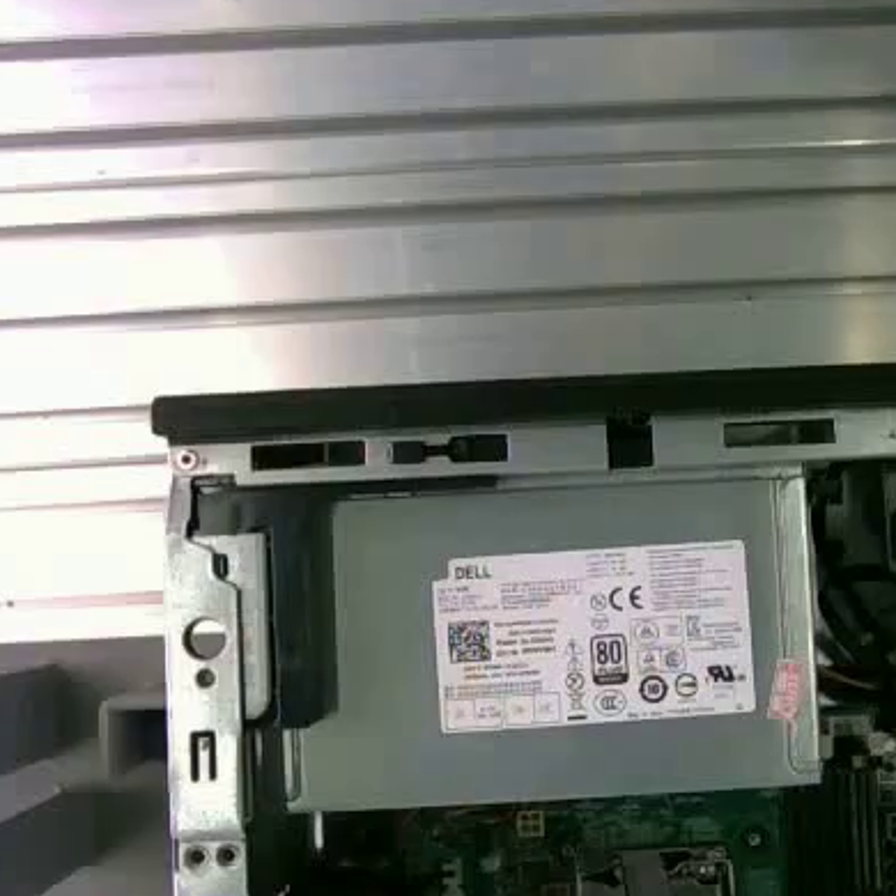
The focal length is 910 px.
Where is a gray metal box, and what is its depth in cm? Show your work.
Pixel: (380, 752)
Edges: (337, 652), (812, 627)
Size in the image = sqrt((812 - 337)^2 + (652 - 627)^2) = 476 px
Actual size ≈ 11.7 cm
Depth = focal length * actual size / size in the image = 910 * 11.7 / 476 = 22.4 cm
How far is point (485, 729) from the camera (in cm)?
22.2
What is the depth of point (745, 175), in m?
0.39
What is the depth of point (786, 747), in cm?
22.3
